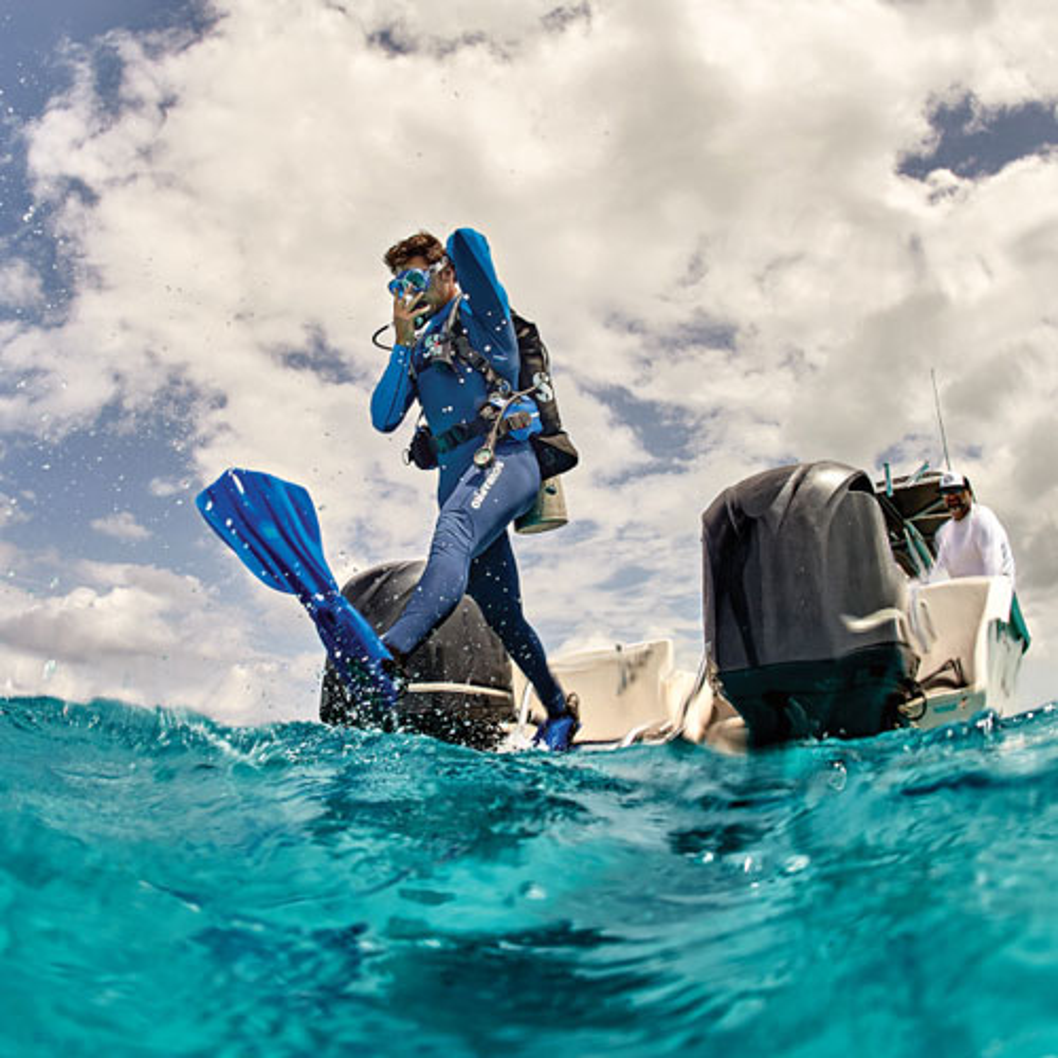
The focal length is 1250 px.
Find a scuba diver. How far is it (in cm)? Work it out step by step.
Pixel: (468, 449)
Opposite edges: (434, 238), (536, 741)
Apparent size = sqrt((536 - 434)**2 + (741 - 238)**2) = 513 px
Physical size ~ 161.3 cm
Distance from the camera = focal length * physical size / apparent size = 1250 * 161.3 / 513 = 393.0 cm
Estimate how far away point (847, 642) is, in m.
3.060
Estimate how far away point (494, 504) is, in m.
3.806
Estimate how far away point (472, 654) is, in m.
4.077
